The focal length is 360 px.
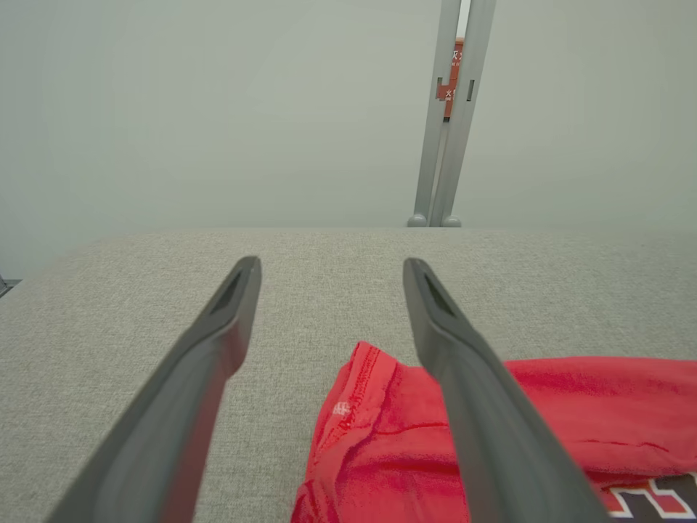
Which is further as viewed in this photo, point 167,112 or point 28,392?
point 167,112

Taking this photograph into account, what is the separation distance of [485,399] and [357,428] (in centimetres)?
15.2

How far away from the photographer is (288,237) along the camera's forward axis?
1.329 feet

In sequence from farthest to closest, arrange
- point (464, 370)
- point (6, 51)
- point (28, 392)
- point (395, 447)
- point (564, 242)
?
1. point (6, 51)
2. point (564, 242)
3. point (28, 392)
4. point (395, 447)
5. point (464, 370)

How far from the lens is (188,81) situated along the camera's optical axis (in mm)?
584

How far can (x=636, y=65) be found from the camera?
0.604m

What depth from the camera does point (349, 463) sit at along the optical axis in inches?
7.67

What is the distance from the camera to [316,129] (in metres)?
0.646

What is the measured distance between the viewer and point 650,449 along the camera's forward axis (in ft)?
0.650

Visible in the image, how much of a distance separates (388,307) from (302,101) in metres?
0.468

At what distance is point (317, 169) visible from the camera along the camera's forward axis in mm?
688

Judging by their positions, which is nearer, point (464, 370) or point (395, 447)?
point (464, 370)

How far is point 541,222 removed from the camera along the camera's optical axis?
0.767 meters

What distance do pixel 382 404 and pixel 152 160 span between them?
2.146ft

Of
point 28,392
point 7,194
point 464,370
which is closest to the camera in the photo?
point 464,370

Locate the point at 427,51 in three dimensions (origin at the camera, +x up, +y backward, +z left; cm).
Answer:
(35.1, -58.8, -13.1)

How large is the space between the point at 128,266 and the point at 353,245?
236 mm

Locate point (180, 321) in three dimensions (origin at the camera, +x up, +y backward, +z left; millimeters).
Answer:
(-48, -278, 136)

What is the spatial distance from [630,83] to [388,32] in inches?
16.81

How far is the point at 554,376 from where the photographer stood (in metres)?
0.234

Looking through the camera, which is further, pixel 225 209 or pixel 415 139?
pixel 225 209

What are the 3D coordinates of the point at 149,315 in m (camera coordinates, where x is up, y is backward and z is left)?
(-0.045, -0.283, 0.165)

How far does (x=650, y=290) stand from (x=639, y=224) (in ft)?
1.864
